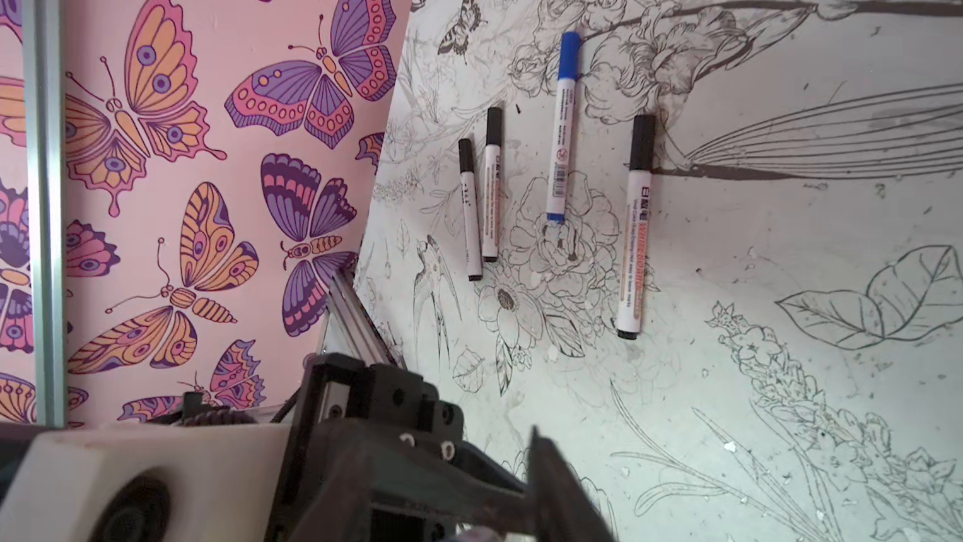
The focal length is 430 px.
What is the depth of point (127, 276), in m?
0.603
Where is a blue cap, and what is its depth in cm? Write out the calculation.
Pixel: (570, 41)
Edges: (568, 78), (571, 32)
Span in pixels = sqrt((571 - 568)**2 + (78 - 32)**2) = 46 px
Real span ~ 3.4 cm
Depth = focal length * real span / span in pixels = 430 * 3.4 / 46 = 31.8 cm
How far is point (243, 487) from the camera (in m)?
0.124
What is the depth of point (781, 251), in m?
0.221
